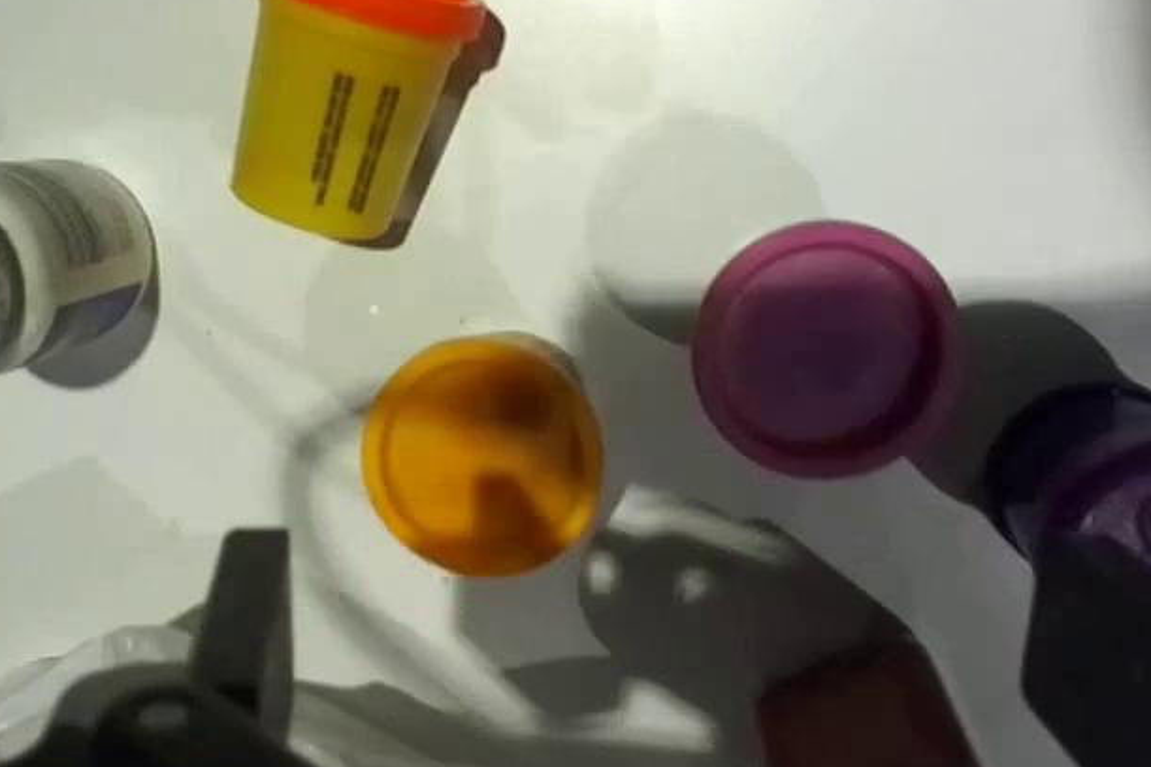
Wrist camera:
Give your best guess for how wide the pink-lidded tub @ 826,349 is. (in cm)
5.2 centimeters
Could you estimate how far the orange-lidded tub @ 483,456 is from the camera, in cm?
28.9 centimeters
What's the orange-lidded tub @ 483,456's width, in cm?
5.1 centimeters
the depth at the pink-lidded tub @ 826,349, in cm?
28.0 centimeters
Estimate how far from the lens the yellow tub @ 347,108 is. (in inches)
11.5 inches
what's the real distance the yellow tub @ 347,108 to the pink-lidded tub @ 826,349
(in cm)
11.1 centimeters
